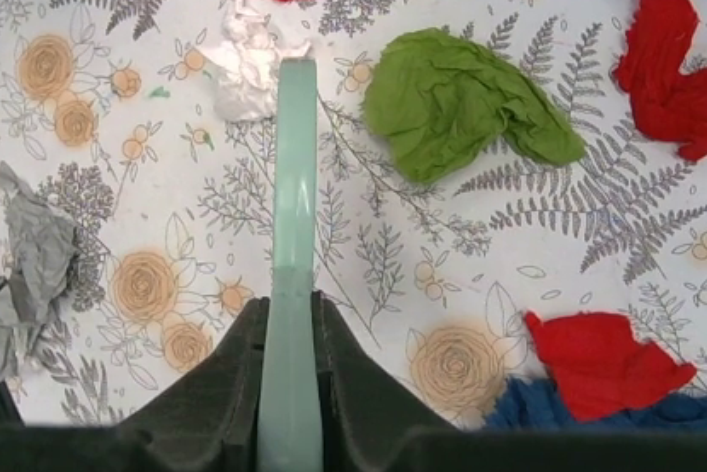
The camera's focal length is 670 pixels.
Measured along its longest side, the red scrap at <607, 374> is about six centimetres.
For the red scrap at <607, 374>, the width is four centimetres.
